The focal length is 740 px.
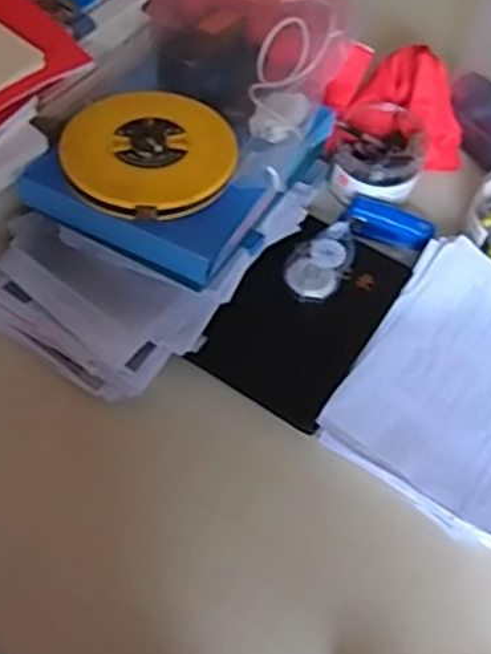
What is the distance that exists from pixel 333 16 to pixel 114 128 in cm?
35.3

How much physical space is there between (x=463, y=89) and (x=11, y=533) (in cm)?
80.0

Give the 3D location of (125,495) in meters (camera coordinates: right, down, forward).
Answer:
(-0.130, 0.183, 0.795)

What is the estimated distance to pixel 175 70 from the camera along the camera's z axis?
2.944 ft

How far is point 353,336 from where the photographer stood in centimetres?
86.9

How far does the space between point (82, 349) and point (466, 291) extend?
46.3 cm

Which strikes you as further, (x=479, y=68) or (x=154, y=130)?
(x=479, y=68)

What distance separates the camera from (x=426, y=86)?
3.270 feet

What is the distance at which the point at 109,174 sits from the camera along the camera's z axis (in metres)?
0.763

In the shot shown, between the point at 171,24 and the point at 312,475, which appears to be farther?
the point at 171,24

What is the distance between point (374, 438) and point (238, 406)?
15.3cm

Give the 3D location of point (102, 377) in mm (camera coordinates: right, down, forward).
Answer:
(-159, 56, 816)

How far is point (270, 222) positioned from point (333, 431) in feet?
0.862

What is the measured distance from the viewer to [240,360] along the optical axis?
2.780 feet

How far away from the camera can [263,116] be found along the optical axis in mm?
856

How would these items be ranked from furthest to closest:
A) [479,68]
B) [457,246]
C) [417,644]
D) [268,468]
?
[479,68]
[457,246]
[268,468]
[417,644]

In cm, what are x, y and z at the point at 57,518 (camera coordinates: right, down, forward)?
(-20.1, 20.5, 78.1)

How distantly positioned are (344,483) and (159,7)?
23.96 inches

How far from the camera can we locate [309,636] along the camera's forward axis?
72.6cm

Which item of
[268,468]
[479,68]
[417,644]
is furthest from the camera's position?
[479,68]

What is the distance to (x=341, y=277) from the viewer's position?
0.895m

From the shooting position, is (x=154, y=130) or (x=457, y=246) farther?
(x=457, y=246)

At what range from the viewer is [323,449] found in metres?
0.810
